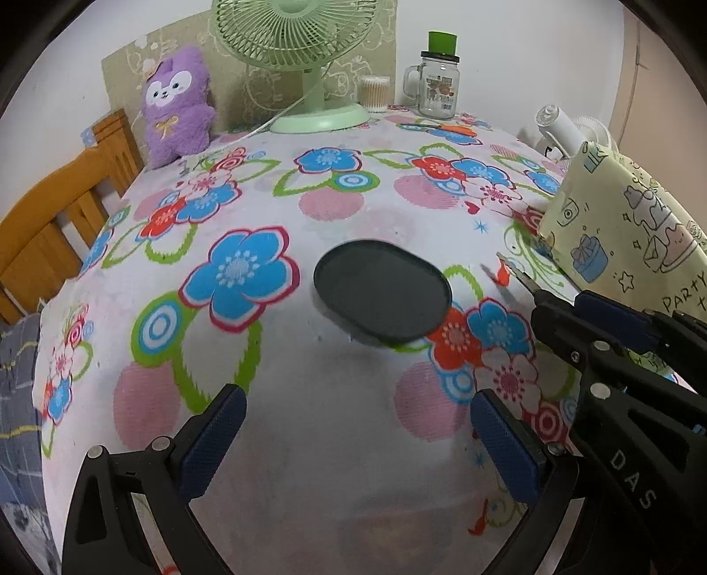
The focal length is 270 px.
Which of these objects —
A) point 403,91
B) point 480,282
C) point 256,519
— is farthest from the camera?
point 403,91

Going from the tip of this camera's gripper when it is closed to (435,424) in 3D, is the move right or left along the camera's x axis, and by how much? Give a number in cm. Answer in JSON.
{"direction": "right", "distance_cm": 3.5}

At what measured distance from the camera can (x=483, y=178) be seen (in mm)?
249

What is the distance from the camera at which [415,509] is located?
0.088 metres

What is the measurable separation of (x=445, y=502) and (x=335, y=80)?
2.073 feet

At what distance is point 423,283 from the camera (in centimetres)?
13.6

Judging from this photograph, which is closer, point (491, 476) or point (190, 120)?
point (491, 476)

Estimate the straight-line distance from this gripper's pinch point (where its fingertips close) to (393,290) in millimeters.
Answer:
48

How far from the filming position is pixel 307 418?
11.3 centimetres

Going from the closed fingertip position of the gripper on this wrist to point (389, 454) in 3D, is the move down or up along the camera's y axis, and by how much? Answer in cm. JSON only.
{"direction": "down", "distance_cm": 2.7}

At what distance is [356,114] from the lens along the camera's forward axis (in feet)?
1.179

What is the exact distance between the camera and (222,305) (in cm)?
15.1

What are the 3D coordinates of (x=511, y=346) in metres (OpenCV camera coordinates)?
(0.085, 0.020, 0.131)

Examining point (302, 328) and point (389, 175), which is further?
point (389, 175)

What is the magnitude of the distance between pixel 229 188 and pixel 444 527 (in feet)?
1.041

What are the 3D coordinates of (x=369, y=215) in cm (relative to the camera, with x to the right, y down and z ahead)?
(1.0, -7.2, 19.9)

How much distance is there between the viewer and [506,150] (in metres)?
0.321

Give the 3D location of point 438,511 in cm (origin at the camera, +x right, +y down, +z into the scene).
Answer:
(3.4, 8.4, 8.6)

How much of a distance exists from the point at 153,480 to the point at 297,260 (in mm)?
148

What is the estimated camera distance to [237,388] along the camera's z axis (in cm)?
10.1

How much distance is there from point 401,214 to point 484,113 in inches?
25.63

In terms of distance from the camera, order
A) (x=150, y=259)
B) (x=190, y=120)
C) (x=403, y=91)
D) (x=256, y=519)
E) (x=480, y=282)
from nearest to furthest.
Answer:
(x=256, y=519) < (x=480, y=282) < (x=150, y=259) < (x=190, y=120) < (x=403, y=91)

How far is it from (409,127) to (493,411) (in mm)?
424

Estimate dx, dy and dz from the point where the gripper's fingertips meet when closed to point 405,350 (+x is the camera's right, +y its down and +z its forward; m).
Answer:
(0.025, -0.014, 0.002)

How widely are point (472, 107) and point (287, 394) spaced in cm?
76.9

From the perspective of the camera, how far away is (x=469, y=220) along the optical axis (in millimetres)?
198

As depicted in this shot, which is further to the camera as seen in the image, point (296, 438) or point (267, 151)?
point (267, 151)
